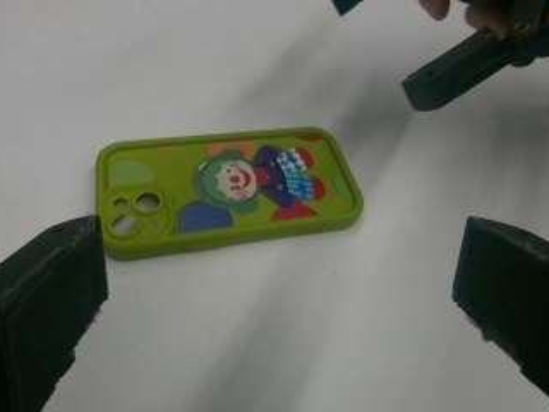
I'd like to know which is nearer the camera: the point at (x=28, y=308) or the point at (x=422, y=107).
the point at (x=28, y=308)
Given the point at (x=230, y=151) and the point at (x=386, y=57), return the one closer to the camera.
the point at (x=230, y=151)
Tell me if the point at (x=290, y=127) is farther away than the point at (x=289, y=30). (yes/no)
no
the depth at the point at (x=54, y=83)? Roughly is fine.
about 26 cm
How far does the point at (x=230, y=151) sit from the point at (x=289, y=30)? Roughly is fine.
about 18 cm
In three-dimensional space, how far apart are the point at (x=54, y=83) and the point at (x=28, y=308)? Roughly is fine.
about 26 cm
